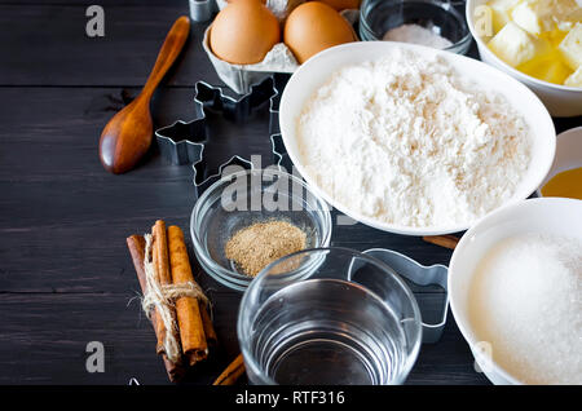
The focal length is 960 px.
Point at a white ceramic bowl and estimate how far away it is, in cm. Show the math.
Position in the image: (458, 62)
Edge pixels: (282, 96), (554, 137)
Apparent span = sqrt((554 - 282)**2 + (137 - 96)**2) = 275 px
Real span ~ 16.5 cm
Distance from the camera = focal length * real span / apparent span = 960 * 16.5 / 275 = 57.6 cm
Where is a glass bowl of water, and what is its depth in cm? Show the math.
Position in the image: (329, 322)
Edge pixels: (238, 321), (420, 322)
Apparent span = sqrt((420 - 238)**2 + (322 - 321)**2) = 182 px
Real span ~ 9.5 cm
Distance from the camera = focal length * real span / apparent span = 960 * 9.5 / 182 = 50.1 cm
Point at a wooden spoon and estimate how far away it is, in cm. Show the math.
Position in the image: (137, 111)
Edge pixels: (110, 171), (186, 17)
Apparent span = sqrt((186 - 110)**2 + (171 - 17)**2) = 172 px
Real span ~ 10.5 cm
Distance from the camera = focal length * real span / apparent span = 960 * 10.5 / 172 = 58.6 cm
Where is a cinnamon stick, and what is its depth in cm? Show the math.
Position in the image: (141, 277)
Edge pixels: (131, 235), (175, 380)
Apparent span = sqrt((175 - 131)**2 + (380 - 235)**2) = 152 px
Real span ~ 8.4 cm
Distance from the camera = focal length * real span / apparent span = 960 * 8.4 / 152 = 53.1 cm
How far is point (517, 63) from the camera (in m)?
0.589
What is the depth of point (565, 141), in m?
0.574
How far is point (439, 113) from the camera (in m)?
0.550
